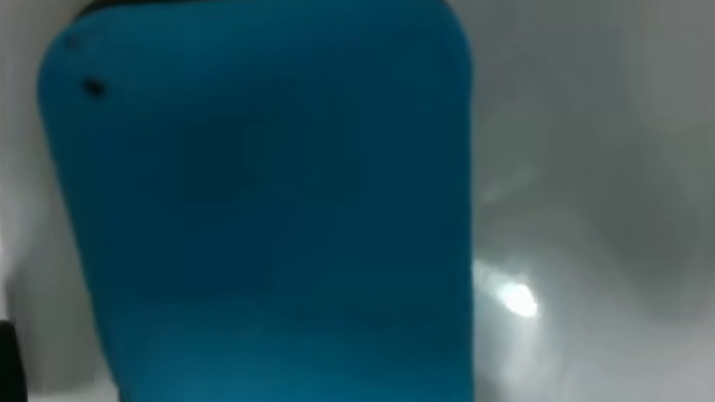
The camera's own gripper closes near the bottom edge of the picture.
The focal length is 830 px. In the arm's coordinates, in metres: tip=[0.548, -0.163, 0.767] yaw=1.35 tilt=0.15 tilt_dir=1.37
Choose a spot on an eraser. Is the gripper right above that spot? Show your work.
Eraser: pixel (263, 251)
Spot straight below the gripper: (389, 399)
Error right in the image ≈ -0.017 m
Error up in the image ≈ 0.024 m
Image right, in the arm's axes = (cos(yaw), sin(yaw)) = (cos(1.35), sin(1.35)) = (0.219, 0.976)
Image up, in the arm's axes = (-sin(yaw), cos(yaw)) = (-0.976, 0.219)
Move = error right * image right + error up * image up = -0.017 * (0.219, 0.976) + 0.024 * (-0.976, 0.219) = (-0.027, -0.011) m
Goal = tip + move = (0.548, -0.163) + (-0.027, -0.011) = (0.521, -0.174) m
Distance to move = sqrt((-0.027)^2 + (-0.011)^2) = 0.029 m
Lined up (within 0.02 m)? 0.029 >= 0.02, so no
